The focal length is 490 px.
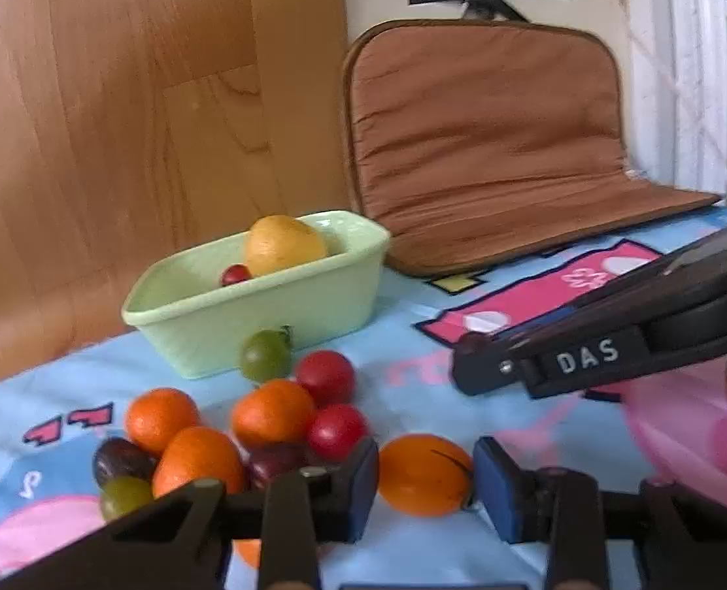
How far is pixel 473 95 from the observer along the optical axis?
464 mm

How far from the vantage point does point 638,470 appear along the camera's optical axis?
0.15 meters

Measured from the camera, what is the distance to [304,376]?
0.22 meters

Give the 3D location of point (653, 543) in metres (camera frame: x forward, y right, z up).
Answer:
(0.064, 0.049, -0.043)

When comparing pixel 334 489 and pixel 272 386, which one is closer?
pixel 334 489

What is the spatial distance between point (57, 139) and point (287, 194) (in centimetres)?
23.2

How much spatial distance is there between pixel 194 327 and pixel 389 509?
0.501 ft

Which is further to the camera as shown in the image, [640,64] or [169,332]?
[640,64]

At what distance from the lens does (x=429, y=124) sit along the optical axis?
1.516 feet

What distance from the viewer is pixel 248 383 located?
0.877ft

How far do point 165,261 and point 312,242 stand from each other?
131mm

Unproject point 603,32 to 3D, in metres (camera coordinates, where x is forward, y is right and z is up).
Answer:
(0.513, 0.296, 0.352)

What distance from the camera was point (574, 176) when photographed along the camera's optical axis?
52.5 centimetres

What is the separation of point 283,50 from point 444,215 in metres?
0.23

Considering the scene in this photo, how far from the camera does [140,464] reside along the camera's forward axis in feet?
0.63

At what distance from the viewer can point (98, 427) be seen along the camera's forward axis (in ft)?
0.83

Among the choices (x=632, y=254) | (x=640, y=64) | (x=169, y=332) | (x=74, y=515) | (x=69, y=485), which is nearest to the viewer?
(x=74, y=515)

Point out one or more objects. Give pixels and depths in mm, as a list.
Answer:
- orange tomato [424, 482]: 135 mm
